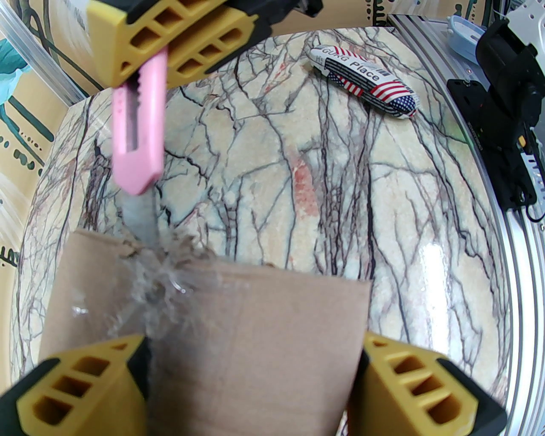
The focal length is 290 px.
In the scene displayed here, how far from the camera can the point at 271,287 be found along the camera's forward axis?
0.289 feet

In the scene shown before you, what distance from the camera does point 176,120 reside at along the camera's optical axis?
381 mm

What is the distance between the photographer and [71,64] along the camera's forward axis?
486 mm

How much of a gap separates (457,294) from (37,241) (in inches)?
22.67

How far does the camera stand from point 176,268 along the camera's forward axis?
0.10 meters

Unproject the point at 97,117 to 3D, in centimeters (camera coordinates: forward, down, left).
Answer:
(46.0, -17.4, 28.3)

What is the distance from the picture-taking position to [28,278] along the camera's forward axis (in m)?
0.35

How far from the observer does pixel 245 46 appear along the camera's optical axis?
11.6 centimetres

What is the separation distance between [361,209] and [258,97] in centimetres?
20.1

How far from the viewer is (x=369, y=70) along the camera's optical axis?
284mm

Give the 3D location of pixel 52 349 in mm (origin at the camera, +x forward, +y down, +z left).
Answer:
(89, 62, 86)

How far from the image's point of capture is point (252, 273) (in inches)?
3.61

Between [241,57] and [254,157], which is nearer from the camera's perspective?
[254,157]

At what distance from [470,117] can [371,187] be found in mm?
180

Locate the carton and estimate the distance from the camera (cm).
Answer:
(255,324), 8.3 cm

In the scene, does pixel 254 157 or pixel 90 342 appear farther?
pixel 254 157

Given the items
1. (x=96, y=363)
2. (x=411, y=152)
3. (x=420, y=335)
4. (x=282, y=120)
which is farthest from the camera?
(x=282, y=120)

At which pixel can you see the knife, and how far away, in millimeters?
(138, 128), 99 millimeters

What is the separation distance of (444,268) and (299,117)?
0.767 ft
